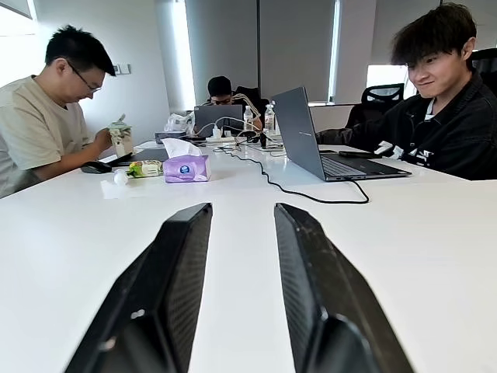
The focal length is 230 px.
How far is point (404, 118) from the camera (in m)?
0.93
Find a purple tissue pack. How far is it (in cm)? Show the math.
Pixel: (183, 169)
Edge pixels: (186, 155), (186, 182)
Size in pixels = 182 - 155 = 27 px
True size: about 7.6 cm
Depth = focal length * true size / size in pixels = 230 * 7.6 / 27 = 64.7 cm
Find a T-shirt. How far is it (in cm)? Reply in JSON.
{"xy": [40, 131], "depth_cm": 84.6}
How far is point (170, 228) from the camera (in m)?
0.07
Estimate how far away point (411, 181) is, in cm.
62.0
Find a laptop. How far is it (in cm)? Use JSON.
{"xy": [318, 162], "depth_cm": 63.0}
